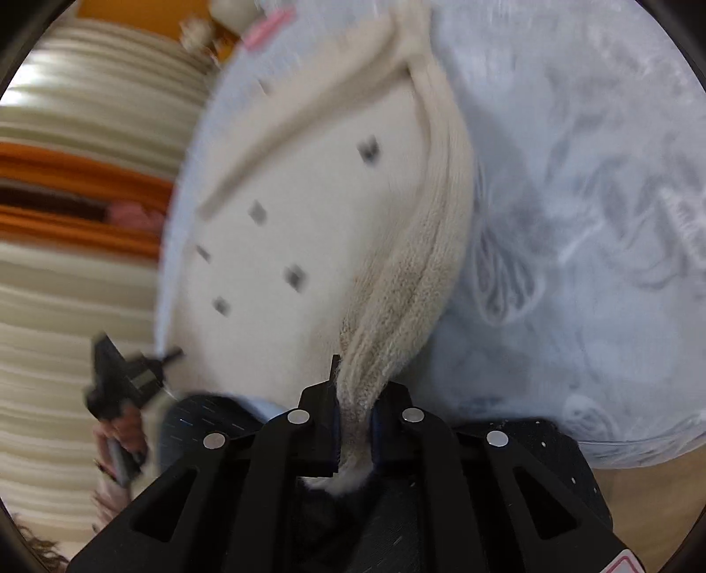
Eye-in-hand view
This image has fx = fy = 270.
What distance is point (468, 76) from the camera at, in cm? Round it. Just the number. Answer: 17
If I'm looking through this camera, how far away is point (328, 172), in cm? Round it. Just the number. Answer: 24
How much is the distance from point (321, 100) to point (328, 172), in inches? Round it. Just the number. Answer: 5
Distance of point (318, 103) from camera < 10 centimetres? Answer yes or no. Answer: No.
